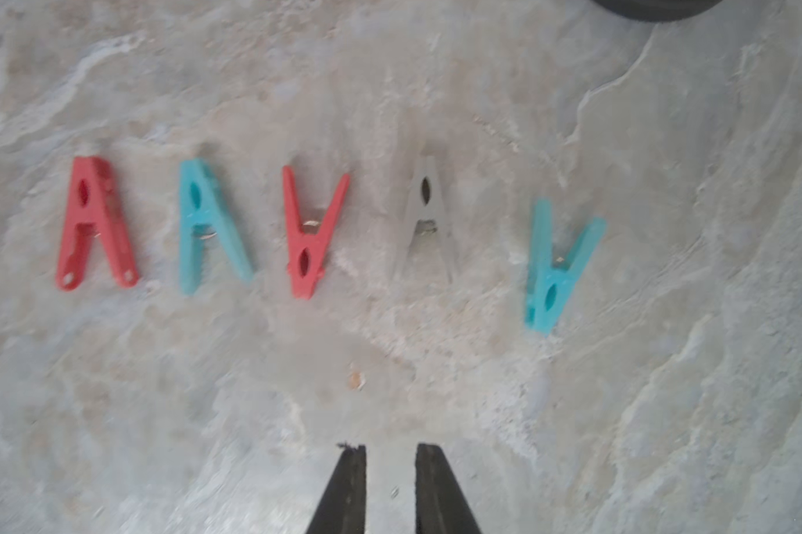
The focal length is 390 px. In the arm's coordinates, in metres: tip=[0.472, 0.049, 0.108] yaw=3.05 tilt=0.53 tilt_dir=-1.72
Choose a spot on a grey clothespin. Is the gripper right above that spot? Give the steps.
Grey clothespin: pixel (425, 196)
Where the gripper would land: (387, 367)
Offset right in the picture ≈ 0.015 m
Offset up in the picture ≈ 0.074 m
Picture right, in the arm's axes = (cos(yaw), sin(yaw)) = (cos(3.05), sin(3.05)) = (-0.996, 0.091)
Picture up, in the arm's axes = (-sin(yaw), cos(yaw)) = (-0.091, -0.996)
Move = offset right × picture right + offset up × picture up = 0.015 × (-0.996, 0.091) + 0.074 × (-0.091, -0.996) = (-0.022, -0.072) m
Goal = tip + move = (0.472, 0.049) + (-0.022, -0.072) = (0.450, -0.023) m
Distance to move = √((-0.022)² + (-0.072)²) = 0.075 m
Lined up (within 0.02 m)? 0.075 ≥ 0.02, so no
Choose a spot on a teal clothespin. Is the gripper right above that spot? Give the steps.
Teal clothespin: pixel (552, 281)
Where the gripper would land: (387, 367)
Offset right in the picture ≈ 0.073 m
Offset up in the picture ≈ 0.039 m
Picture right, in the arm's axes = (cos(yaw), sin(yaw)) = (cos(3.05), sin(3.05)) = (-0.996, 0.091)
Picture up, in the arm's axes = (-sin(yaw), cos(yaw)) = (-0.091, -0.996)
Move = offset right × picture right + offset up × picture up = 0.073 × (-0.996, 0.091) + 0.039 × (-0.091, -0.996) = (-0.076, -0.032) m
Goal = tip + move = (0.472, 0.049) + (-0.076, -0.032) = (0.396, 0.017) m
Distance to move = √((-0.076)² + (-0.032)²) = 0.082 m
Lined up (within 0.02 m)? 0.082 ≥ 0.02, so no
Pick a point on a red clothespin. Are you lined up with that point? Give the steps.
Red clothespin: pixel (95, 215)
Where the gripper would land: (387, 367)
Offset right in the picture ≈ -0.127 m
Offset up in the picture ≈ 0.065 m
Picture right, in the arm's axes = (cos(yaw), sin(yaw)) = (cos(3.05), sin(3.05)) = (-0.996, 0.091)
Picture up, in the arm's axes = (-sin(yaw), cos(yaw)) = (-0.091, -0.996)
Move = offset right × picture right + offset up × picture up = -0.127 × (-0.996, 0.091) + 0.065 × (-0.091, -0.996) = (0.121, -0.076) m
Goal = tip + move = (0.472, 0.049) + (0.121, -0.076) = (0.593, -0.027) m
Distance to move = √(0.121² + (-0.076)²) = 0.143 m
Lined up (within 0.02 m)? 0.143 ≥ 0.02, so no
